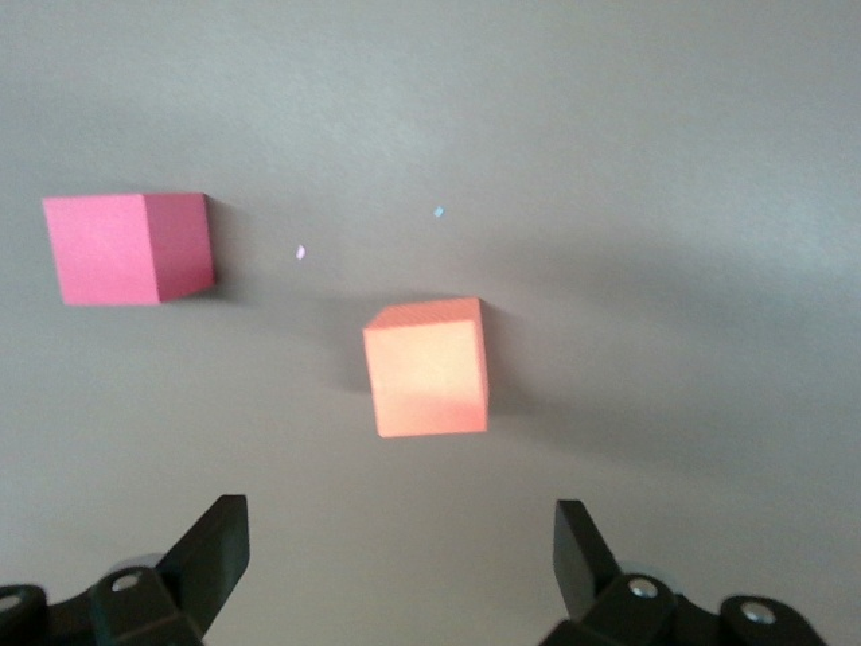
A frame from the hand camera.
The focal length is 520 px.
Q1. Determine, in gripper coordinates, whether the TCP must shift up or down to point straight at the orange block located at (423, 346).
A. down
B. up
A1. B

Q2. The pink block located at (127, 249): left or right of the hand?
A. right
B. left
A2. B

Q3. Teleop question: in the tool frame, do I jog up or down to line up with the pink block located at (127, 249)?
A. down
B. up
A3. B

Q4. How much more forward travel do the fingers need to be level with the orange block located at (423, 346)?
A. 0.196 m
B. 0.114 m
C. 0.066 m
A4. B

